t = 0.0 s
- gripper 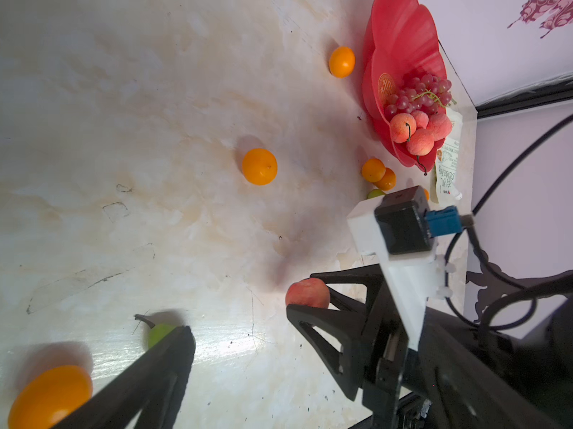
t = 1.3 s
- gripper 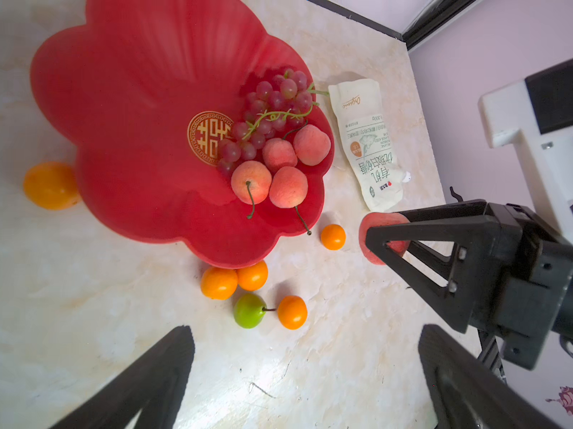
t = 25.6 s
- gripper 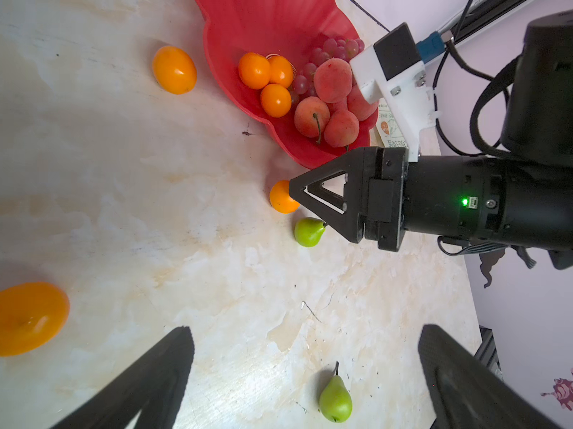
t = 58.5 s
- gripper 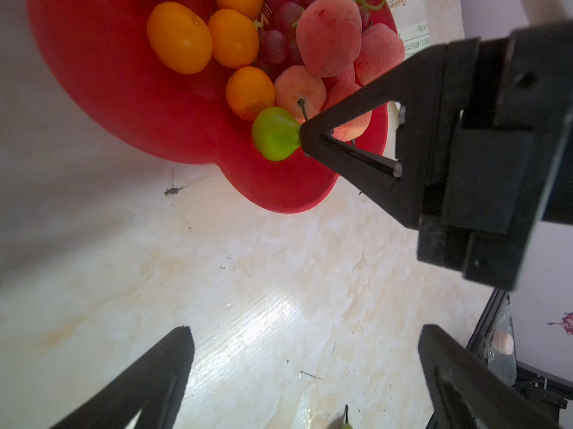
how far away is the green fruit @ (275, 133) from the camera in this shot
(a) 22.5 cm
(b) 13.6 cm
(b) 13.6 cm
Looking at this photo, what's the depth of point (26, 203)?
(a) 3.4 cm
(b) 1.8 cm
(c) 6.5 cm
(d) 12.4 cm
(d) 12.4 cm
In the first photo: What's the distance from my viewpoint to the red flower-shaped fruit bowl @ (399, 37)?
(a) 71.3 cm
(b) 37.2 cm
(b) 37.2 cm
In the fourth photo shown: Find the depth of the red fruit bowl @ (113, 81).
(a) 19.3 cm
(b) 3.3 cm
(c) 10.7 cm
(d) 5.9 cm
(c) 10.7 cm
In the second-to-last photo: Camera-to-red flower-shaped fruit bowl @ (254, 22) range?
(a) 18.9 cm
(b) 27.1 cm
(b) 27.1 cm
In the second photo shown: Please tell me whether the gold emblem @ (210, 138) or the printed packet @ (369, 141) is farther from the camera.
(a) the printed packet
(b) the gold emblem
(a) the printed packet
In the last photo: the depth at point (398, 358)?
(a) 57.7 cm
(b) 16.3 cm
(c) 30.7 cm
(c) 30.7 cm
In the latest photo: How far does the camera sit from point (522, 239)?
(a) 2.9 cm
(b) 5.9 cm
(b) 5.9 cm
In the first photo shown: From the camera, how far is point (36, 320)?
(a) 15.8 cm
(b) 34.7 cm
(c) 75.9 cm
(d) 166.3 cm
(a) 15.8 cm
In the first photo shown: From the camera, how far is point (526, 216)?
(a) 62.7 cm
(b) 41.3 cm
(a) 62.7 cm
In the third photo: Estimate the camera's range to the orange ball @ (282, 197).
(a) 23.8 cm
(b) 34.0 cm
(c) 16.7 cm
(a) 23.8 cm
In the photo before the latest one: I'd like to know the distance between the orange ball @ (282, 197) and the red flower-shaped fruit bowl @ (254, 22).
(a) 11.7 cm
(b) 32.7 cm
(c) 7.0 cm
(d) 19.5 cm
(d) 19.5 cm
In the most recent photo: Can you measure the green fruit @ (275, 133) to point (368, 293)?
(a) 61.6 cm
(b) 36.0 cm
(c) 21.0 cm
(c) 21.0 cm
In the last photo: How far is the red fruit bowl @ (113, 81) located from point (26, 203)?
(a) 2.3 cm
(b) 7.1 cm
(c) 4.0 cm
(b) 7.1 cm
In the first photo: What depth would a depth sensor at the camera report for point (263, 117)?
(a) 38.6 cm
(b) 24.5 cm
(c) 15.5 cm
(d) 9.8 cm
(b) 24.5 cm
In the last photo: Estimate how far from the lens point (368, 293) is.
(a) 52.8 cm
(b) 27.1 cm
(b) 27.1 cm
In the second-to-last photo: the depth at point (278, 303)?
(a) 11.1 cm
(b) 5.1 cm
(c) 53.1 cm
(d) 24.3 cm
(d) 24.3 cm
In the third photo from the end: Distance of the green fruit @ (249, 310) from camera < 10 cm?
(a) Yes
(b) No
(b) No
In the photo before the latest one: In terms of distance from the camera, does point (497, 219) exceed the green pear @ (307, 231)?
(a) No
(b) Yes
(a) No
